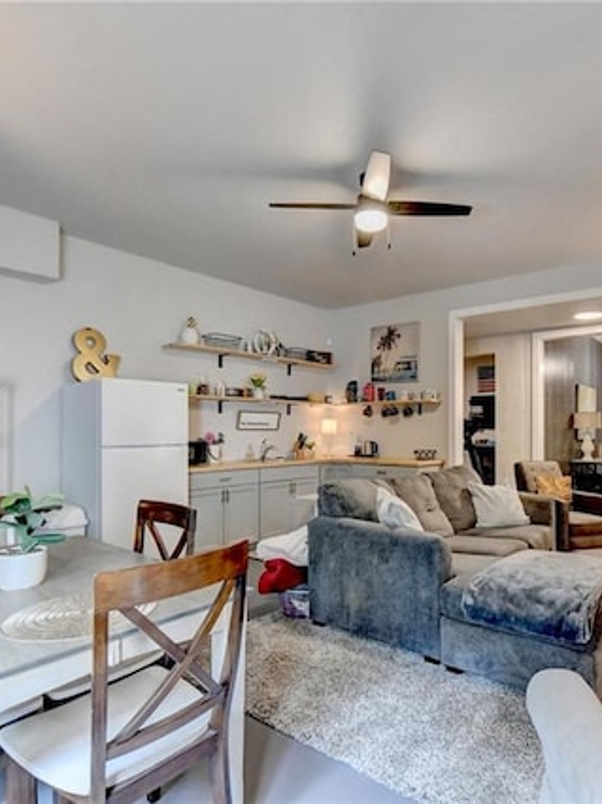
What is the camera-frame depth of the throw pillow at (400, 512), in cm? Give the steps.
Edges: (376, 507), (423, 529)
Real size across the line of sight ≈ 29.7 cm
Size in pixels = sqrt((423 - 376)^2 + (529 - 507)^2) = 52 px
Focal length ≈ 520 px
Depth = focal length * real size / size in pixels = 520 * 29.7 / 52 = 297.0 cm
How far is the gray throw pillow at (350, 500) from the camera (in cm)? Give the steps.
Edges: (317, 500), (376, 500)
Real size across the line of sight ≈ 36.1 cm
Size in pixels = 376 - 317 = 59 px
Depth = focal length * real size / size in pixels = 520 * 36.1 / 59 = 318.2 cm
